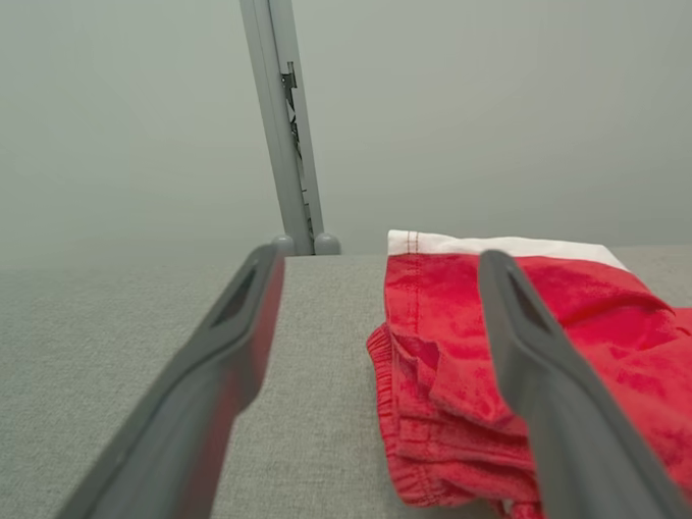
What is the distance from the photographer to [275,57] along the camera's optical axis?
0.676 m

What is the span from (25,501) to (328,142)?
561 mm

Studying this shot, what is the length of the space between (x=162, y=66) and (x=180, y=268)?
1.196 ft

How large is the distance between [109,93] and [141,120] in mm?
56

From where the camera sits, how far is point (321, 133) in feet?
2.341

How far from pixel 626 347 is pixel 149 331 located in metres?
0.315

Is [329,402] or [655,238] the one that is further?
[655,238]

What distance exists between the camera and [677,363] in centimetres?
21.1

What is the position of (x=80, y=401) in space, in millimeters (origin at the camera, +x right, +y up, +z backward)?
(-161, -85, -317)

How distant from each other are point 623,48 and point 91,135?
0.761 m

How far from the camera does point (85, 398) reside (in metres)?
0.319

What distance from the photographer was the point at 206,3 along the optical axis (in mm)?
651

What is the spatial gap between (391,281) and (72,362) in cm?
23.1

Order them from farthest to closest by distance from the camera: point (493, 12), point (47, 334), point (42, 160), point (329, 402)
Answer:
point (42, 160), point (493, 12), point (47, 334), point (329, 402)

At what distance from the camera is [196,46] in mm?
680

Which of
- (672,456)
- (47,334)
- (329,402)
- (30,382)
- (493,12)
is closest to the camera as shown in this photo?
(672,456)

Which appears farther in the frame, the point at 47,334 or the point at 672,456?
the point at 47,334

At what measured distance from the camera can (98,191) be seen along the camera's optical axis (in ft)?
2.699

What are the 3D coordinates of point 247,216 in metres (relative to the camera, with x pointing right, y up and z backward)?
(-0.155, 0.069, -0.798)

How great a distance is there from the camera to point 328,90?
682 mm

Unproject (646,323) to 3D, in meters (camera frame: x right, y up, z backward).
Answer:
(0.154, -0.033, -0.244)

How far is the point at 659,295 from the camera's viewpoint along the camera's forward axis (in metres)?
0.351

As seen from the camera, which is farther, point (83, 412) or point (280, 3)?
point (280, 3)
